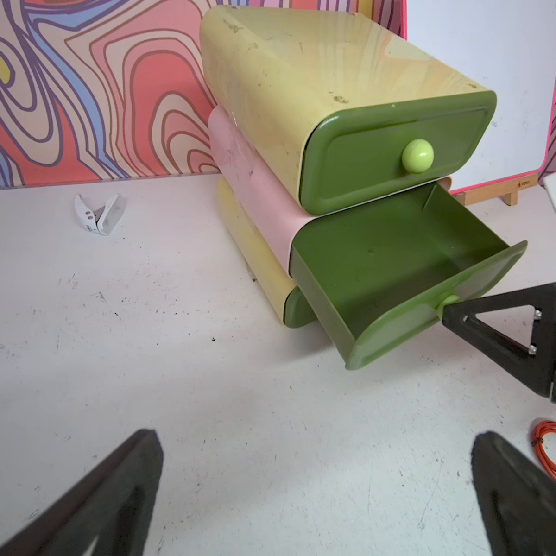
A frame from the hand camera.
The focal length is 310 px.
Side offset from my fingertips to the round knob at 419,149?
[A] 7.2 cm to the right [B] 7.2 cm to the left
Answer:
[A] 7.2 cm to the right
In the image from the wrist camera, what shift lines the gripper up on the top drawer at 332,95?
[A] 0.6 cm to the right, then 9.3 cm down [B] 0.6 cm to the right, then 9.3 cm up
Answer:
[B] 0.6 cm to the right, then 9.3 cm up
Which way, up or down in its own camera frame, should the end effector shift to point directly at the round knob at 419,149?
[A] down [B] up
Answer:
[B] up
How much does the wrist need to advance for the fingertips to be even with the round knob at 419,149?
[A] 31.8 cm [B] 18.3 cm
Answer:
[B] 18.3 cm
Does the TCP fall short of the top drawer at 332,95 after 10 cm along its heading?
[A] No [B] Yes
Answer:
[B] Yes
